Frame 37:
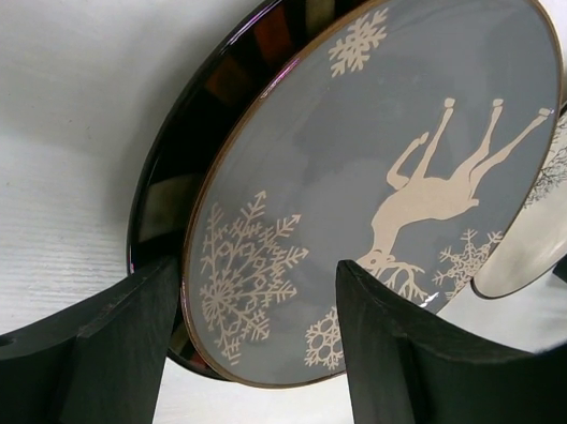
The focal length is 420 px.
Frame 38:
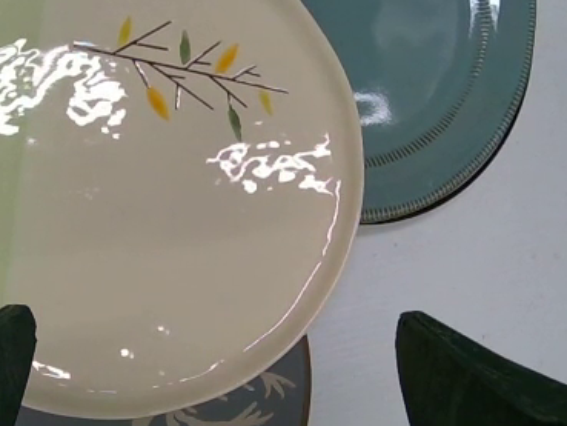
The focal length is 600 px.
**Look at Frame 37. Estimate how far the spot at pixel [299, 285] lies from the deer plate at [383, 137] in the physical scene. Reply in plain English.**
Approximately 7.9 centimetres.

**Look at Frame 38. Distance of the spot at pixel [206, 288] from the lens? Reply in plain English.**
The camera is 25.8 centimetres from the spot at pixel [206, 288].

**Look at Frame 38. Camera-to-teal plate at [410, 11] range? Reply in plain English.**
It's about 33.0 centimetres away.

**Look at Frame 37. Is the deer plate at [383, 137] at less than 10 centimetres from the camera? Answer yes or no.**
No.

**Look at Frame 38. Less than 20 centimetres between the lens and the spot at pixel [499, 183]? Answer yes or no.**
No.

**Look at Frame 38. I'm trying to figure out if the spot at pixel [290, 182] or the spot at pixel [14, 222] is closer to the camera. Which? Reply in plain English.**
The closer one is the spot at pixel [14, 222].

